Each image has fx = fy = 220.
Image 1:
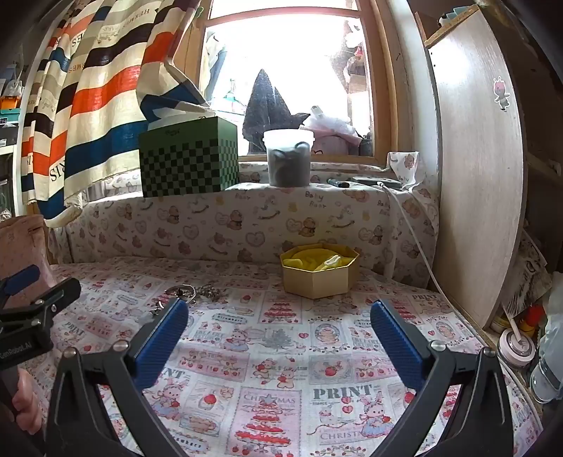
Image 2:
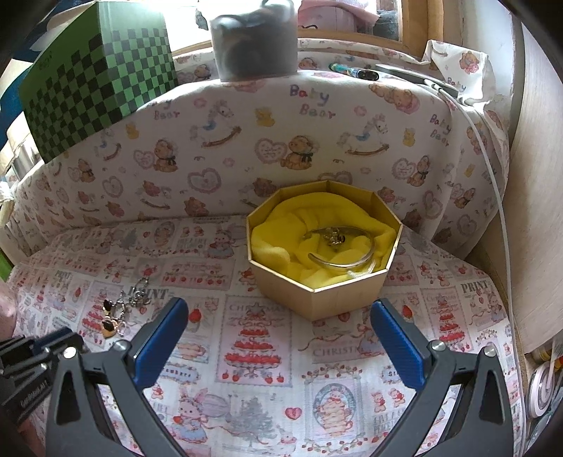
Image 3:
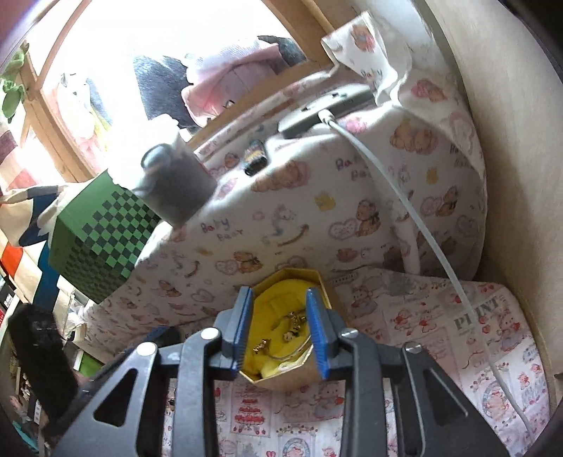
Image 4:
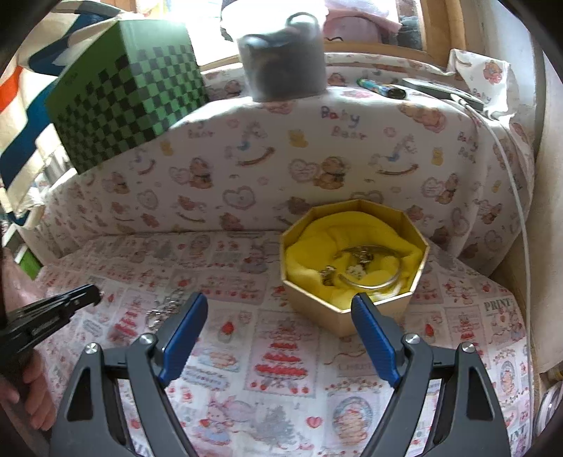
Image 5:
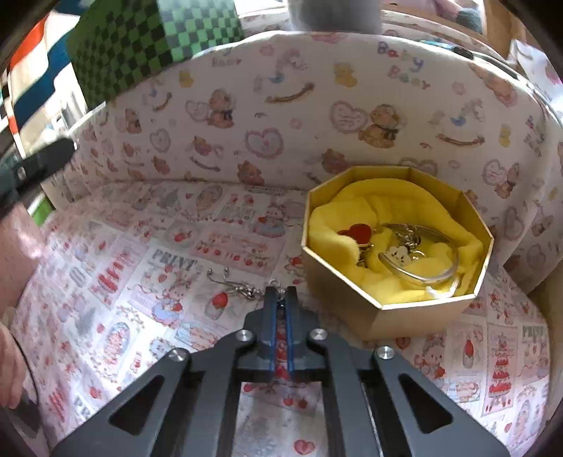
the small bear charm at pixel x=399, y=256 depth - 12.0 cm
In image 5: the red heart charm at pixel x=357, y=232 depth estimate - 12.7 cm
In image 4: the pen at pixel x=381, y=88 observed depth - 14.3 cm
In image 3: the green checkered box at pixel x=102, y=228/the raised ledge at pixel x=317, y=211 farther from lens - the green checkered box
